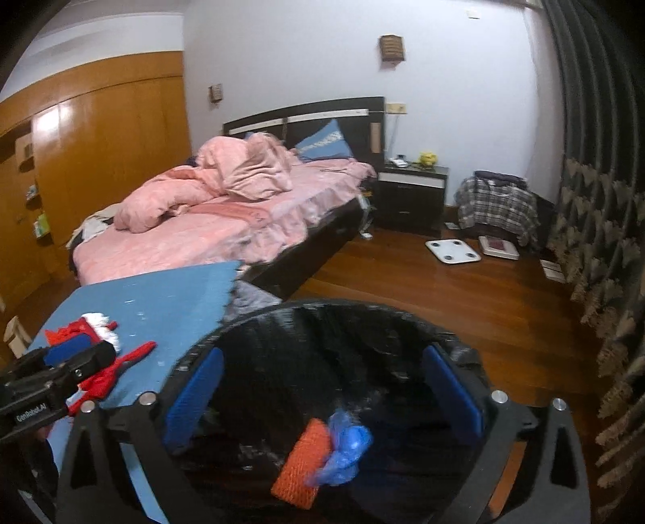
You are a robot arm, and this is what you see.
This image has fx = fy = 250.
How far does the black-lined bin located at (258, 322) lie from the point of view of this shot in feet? 1.1 ft
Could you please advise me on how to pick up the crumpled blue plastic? Pinch it gently by a raised fold, since it is thin and could tear or slip.
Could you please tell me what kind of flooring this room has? Brown wooden flooring
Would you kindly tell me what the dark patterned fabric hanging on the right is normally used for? Covering a window
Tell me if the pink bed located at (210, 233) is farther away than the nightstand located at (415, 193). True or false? False
